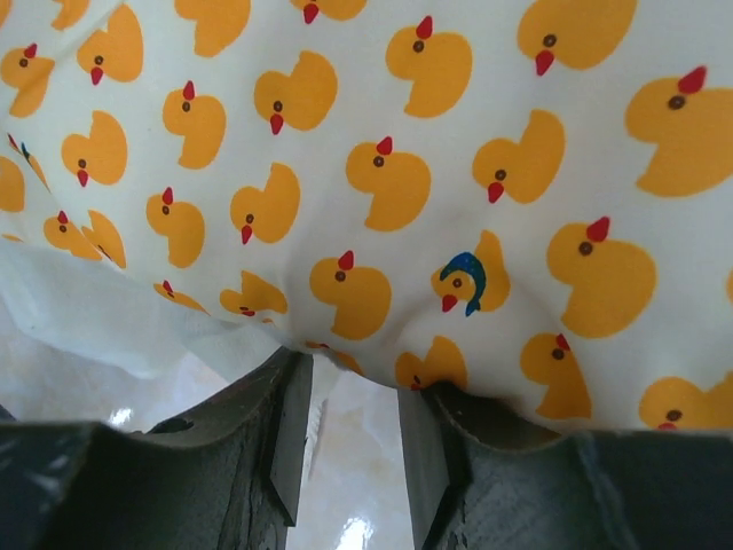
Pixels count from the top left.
Which way is the fabric @ (472,194) from the gripper, left or right? Tell me briefly.
=> Looks like right.
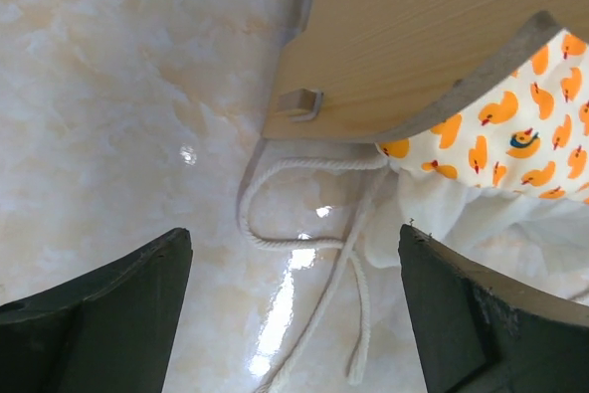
Which way is the duck-print bedspread @ (529,138) from the gripper, left or right? Tell me briefly.
=> Looks like right.
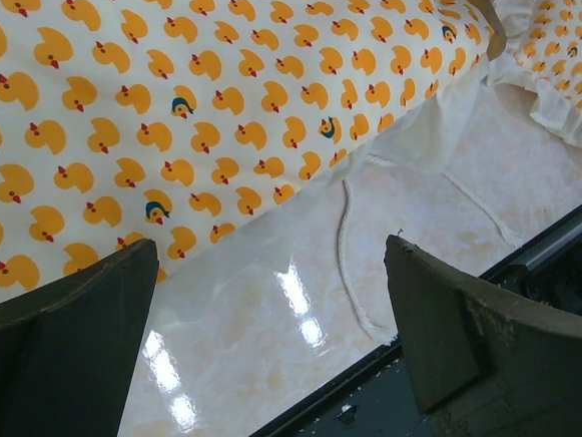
Which way is the bedspread @ (131,98) from the gripper, left or right? Tell me briefly.
=> Looks like left.
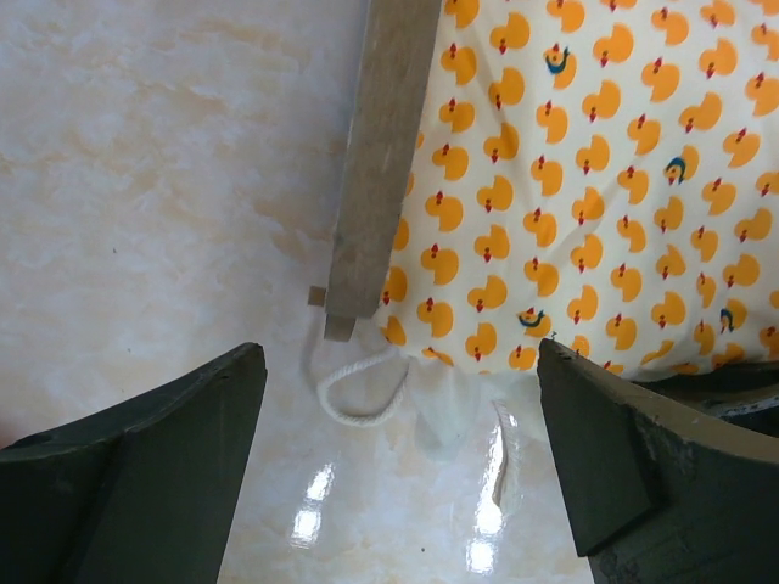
Which way is the duck-print bedspread @ (590,207) from the gripper, left or right? Tell me briefly.
=> Looks like right.
